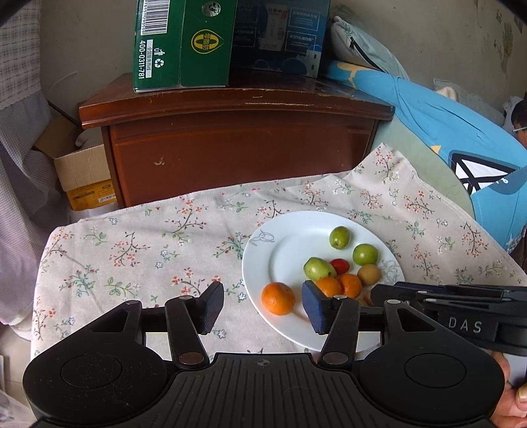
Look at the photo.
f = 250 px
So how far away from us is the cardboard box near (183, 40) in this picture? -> 0.203 m
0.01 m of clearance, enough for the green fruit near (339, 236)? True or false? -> false
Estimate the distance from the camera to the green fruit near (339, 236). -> 0.304 m
